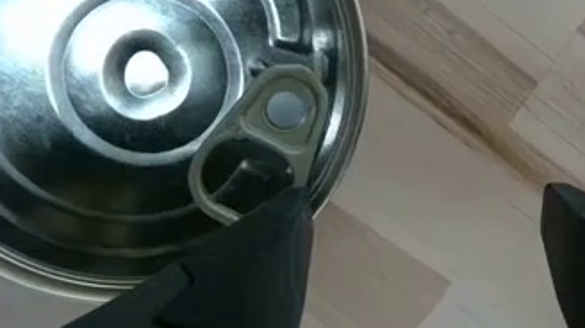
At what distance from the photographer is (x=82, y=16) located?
5.70 inches

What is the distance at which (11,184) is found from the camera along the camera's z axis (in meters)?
0.151

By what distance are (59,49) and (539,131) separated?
0.123 metres

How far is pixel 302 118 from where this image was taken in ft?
0.451

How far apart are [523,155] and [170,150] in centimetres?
9.3

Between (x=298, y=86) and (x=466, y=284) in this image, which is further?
(x=466, y=284)

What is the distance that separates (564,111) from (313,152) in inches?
2.78

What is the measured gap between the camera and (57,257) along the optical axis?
0.154m

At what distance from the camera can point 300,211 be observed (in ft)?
0.319

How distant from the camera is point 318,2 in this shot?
0.457 ft

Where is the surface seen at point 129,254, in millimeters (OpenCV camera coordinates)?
(-39, 22, 154)

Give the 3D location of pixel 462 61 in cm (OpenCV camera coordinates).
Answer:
(4.5, -2.7, 14.8)

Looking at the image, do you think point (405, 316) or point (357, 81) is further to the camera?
point (405, 316)

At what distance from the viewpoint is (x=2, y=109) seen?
14.8 centimetres

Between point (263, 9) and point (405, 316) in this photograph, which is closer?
point (263, 9)

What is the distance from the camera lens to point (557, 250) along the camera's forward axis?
0.099 m

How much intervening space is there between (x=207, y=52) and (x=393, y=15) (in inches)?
1.87

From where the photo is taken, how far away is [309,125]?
0.138 m

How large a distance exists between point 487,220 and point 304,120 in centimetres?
6.0

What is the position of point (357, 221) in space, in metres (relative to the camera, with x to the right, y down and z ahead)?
(0.018, 0.016, 0.158)

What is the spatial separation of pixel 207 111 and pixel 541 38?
89 mm
